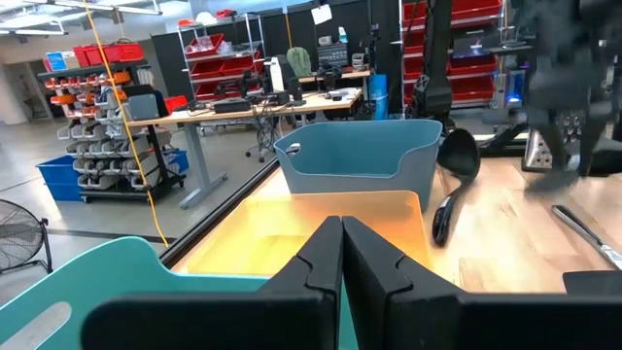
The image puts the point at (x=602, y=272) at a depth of 348mm.
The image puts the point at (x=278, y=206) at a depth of 514mm.
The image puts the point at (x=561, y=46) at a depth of 328mm.
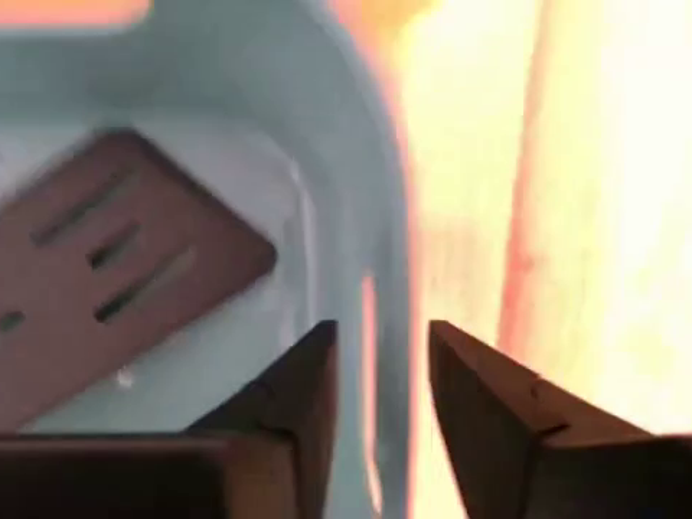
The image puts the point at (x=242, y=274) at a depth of 135mm.
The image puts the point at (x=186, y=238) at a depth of 133mm.
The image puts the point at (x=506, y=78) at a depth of 187mm.
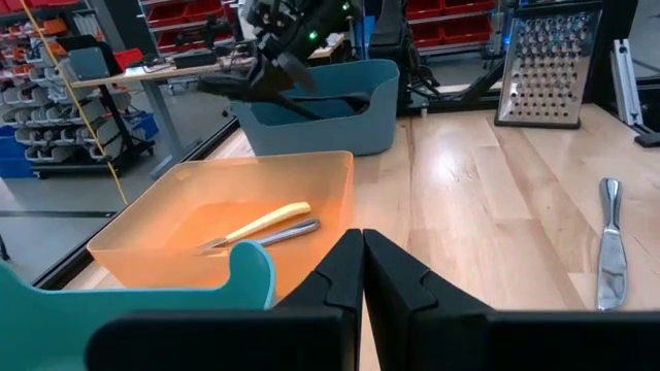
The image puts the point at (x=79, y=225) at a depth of 2378mm.
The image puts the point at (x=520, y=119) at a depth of 590mm.
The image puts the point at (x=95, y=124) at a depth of 2879mm.
